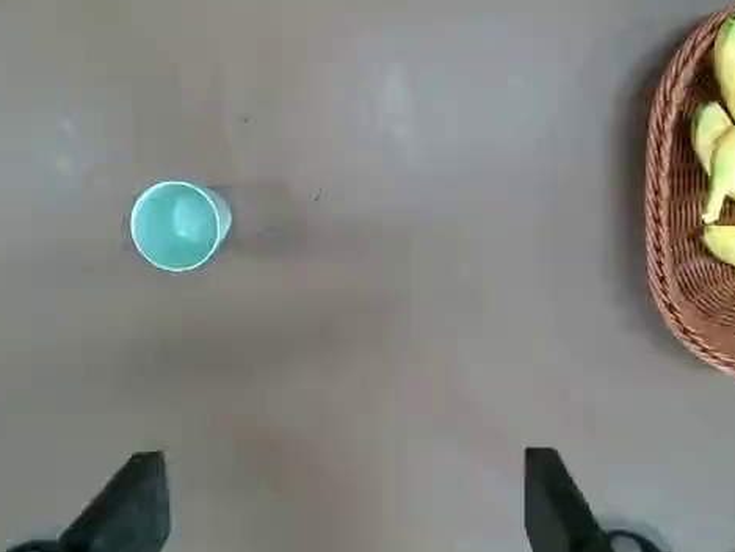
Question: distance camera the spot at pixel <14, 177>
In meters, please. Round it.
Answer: 0.60 m

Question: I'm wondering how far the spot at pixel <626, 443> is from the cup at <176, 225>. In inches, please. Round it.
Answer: 20 in

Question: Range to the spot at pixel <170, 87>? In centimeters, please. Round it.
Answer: 58 cm

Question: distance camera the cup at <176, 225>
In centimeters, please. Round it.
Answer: 60 cm

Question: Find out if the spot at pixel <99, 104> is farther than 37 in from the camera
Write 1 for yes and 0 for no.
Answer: 0

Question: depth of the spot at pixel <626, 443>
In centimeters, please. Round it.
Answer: 64 cm

